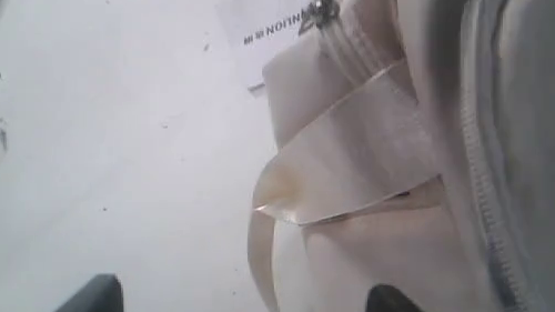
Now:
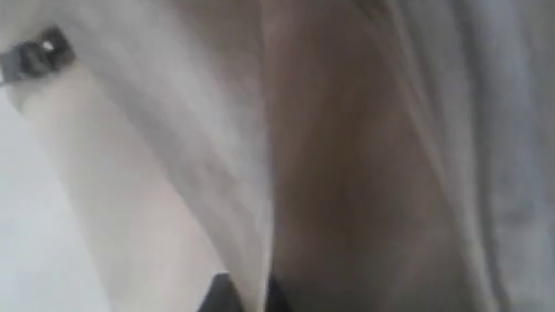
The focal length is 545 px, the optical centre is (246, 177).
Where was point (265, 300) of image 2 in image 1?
on the gripper
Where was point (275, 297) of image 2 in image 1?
on the gripper
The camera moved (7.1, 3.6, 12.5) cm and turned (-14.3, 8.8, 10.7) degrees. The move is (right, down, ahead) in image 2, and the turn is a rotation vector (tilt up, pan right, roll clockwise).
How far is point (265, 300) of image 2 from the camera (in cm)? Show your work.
In image 1: it moves with the camera, so can't triangulate
Depth by eye ≈ 10.5 cm
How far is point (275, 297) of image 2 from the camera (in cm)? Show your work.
In image 1: it moves with the camera, so can't triangulate
Depth by eye ≈ 10.8 cm
